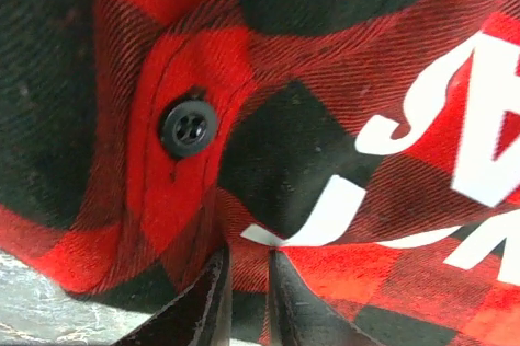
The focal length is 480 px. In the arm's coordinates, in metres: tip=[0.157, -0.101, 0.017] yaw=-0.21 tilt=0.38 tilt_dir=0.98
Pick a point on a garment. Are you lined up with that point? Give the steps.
Garment: at (452, 84)
Spot straight below the gripper: (249, 263)
Offset right in the picture ~ 0.046 m
Offset up in the picture ~ 0.060 m
Picture right, in the arm's axes = (cos(yaw), sin(yaw)) = (cos(-0.21), sin(-0.21)) = (0.978, -0.208)
Picture up, in the arm's axes = (-sin(yaw), cos(yaw)) = (0.208, 0.978)
Move = offset right * picture right + offset up * picture up = 0.046 * (0.978, -0.208) + 0.060 * (0.208, 0.978) = (0.057, 0.049) m
Goal = tip + move = (0.157, -0.101) + (0.057, 0.049) = (0.214, -0.052) m
Distance to move = sqrt(0.057**2 + 0.049**2) = 0.075 m
Lined up (within 0.02 m)? 0.075 >= 0.02, so no
